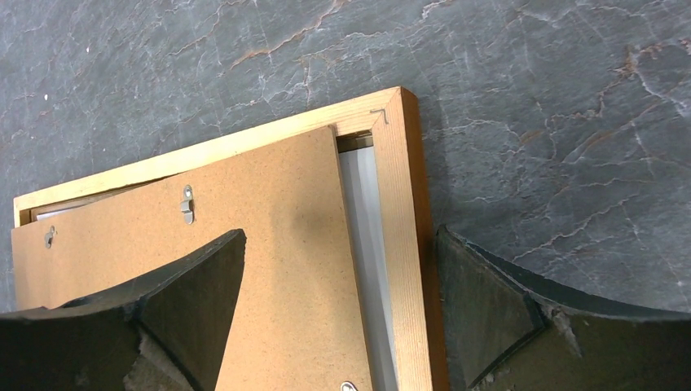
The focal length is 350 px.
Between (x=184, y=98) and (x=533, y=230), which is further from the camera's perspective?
(x=184, y=98)

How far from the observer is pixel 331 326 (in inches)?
6.51

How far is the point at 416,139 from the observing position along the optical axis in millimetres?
154

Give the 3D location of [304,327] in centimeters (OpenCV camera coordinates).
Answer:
(-1.9, 6.4, 17.3)

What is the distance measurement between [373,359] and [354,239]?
2.18 inches

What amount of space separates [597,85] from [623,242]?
5.6 centimetres

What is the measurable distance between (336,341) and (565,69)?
0.482 ft

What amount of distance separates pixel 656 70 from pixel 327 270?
0.471 ft

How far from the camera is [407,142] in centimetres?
14.7

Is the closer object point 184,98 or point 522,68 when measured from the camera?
point 522,68

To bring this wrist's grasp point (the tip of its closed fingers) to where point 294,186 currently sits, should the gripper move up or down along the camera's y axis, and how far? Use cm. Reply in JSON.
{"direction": "up", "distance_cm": 2.2}

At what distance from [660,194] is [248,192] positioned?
0.172 m

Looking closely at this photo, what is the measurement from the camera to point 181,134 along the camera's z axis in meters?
0.249

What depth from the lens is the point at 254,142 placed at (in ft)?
0.628

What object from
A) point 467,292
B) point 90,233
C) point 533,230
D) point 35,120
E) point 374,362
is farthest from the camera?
point 35,120

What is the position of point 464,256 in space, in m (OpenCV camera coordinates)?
(0.039, 0.019, 0.115)

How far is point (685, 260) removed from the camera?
0.371ft

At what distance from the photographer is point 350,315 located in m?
0.160

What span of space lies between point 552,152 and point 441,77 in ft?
0.179

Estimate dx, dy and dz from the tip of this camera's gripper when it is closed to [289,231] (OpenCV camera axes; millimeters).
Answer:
(-25, 1, 26)

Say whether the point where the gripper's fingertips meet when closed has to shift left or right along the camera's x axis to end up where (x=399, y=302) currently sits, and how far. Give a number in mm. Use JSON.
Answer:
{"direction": "right", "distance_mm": 25}

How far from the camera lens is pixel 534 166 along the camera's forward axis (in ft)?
0.442

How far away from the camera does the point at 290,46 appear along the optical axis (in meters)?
0.196

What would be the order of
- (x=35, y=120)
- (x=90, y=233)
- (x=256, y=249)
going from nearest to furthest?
(x=256, y=249) < (x=90, y=233) < (x=35, y=120)

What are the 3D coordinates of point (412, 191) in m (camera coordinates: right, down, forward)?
(0.028, -0.002, 0.146)

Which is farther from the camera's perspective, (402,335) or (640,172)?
(402,335)

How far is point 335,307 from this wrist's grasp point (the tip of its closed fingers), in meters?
0.038
